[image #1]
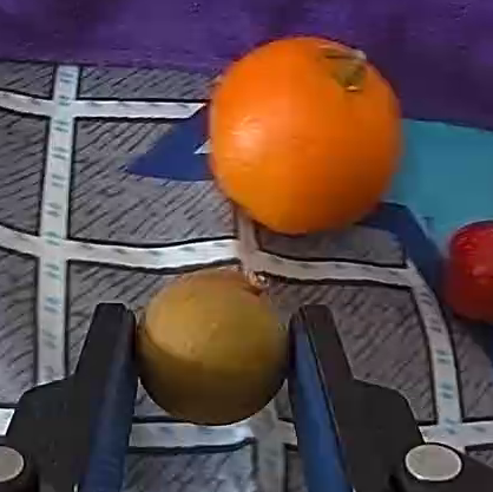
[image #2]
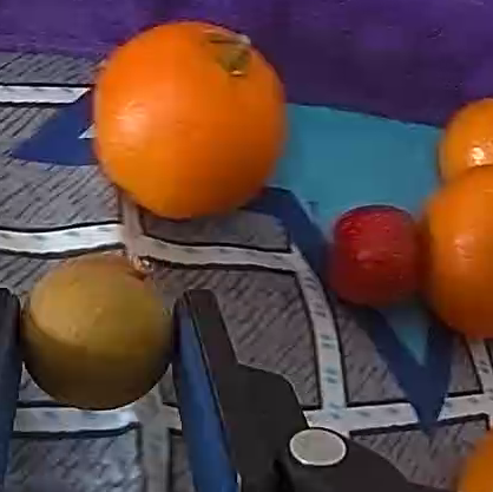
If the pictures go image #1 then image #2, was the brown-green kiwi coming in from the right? Yes.
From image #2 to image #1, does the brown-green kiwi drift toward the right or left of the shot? Right.
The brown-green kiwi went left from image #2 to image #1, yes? No.
